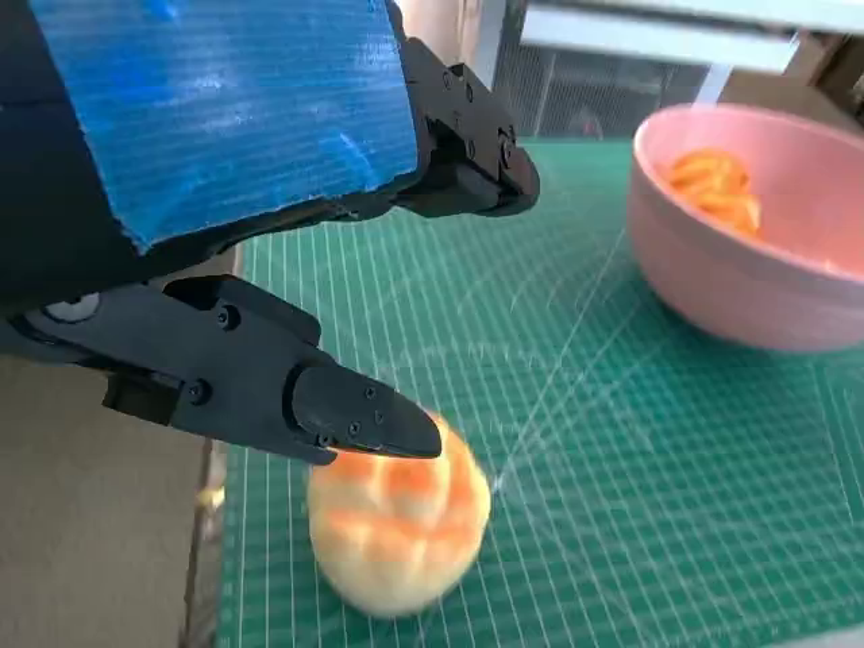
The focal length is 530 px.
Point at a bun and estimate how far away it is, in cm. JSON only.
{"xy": [398, 533], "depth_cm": 18.5}
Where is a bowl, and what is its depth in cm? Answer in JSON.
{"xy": [756, 277], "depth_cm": 24.4}
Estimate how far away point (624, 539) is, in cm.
23.9
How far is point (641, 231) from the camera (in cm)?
29.6
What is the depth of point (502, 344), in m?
0.32
